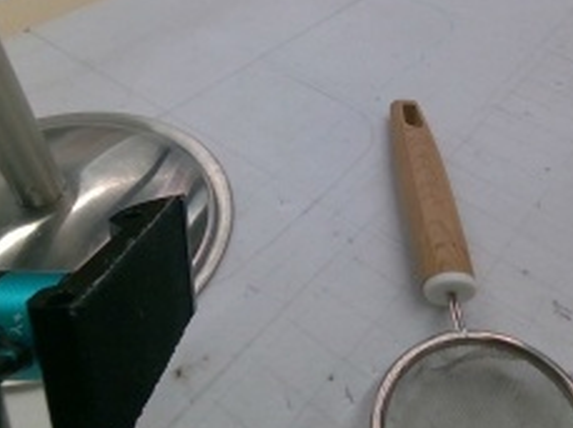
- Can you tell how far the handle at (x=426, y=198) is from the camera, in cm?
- 22.7 centimetres
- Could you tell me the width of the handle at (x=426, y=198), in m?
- 0.022 metres
